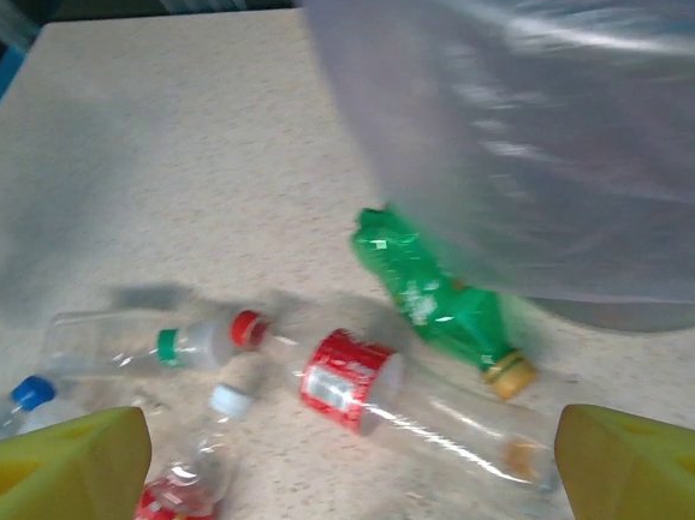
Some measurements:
Prompt: If I'm looking through this camera, how far away is the point at (516, 43)? Use a full sentence.
Response: Looking through the camera, the point at (516, 43) is about 3.7 inches away.

Prompt: i need the depth for the point at (344, 324)
Use a full sentence.
Response: Looking through the camera, the point at (344, 324) is about 15.0 inches away.

Prompt: need distance the point at (516, 43) to the point at (367, 135)
Use a full sentence.
Response: The vector from the point at (516, 43) to the point at (367, 135) has a length of 2.7 inches.

Prompt: What is the depth value of the point at (367, 135)? Use a full sentence.
Response: The distance between the lens and the point at (367, 135) is 6.1 inches.

